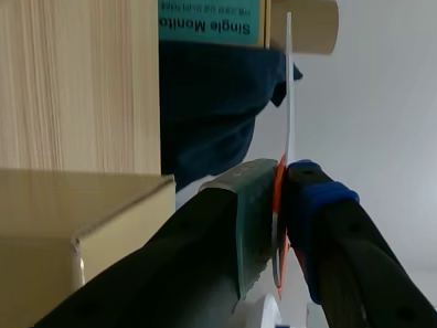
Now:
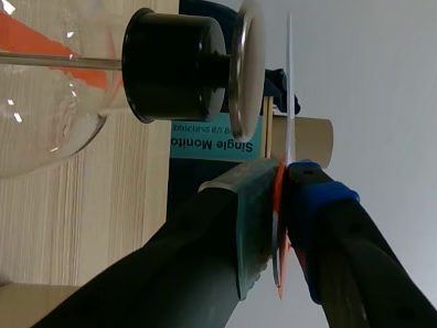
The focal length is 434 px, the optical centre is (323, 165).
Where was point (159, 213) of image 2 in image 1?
[151, 103]
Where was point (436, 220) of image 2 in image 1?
out of view
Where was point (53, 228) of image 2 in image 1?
[25, 109]
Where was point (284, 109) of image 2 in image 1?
out of view
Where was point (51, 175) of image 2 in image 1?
[13, 47]
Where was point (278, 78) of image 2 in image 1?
out of view
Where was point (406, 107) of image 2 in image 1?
out of view
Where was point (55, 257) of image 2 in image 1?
[33, 142]
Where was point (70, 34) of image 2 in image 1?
out of view
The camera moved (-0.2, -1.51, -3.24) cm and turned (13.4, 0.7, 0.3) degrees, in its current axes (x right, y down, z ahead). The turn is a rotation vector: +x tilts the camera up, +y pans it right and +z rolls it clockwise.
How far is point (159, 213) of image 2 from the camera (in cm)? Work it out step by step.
Same point in image 1: (151, 103)
Lens distortion: small
With the camera's turn undone = (151, 103) rotated by (-13.4, -0.7, -0.3) degrees = (146, 206)
Shift in x = 146 - 159 = -13 px
Pixels from centre = 146 - 323 = -177 px
Depth = (focal length * move right - pixels from centre * move ahead) / shift = (434 * (-0.2) - (-177) * (-3.24)) / (-13) = (-86.8 - 573.48) / (-13) = -660.28 / (-13) = 50.8 cm
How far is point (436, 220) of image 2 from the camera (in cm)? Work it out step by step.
Same point in image 1: out of view, so can't triangulate
Estimated depth ~ 144.8 cm
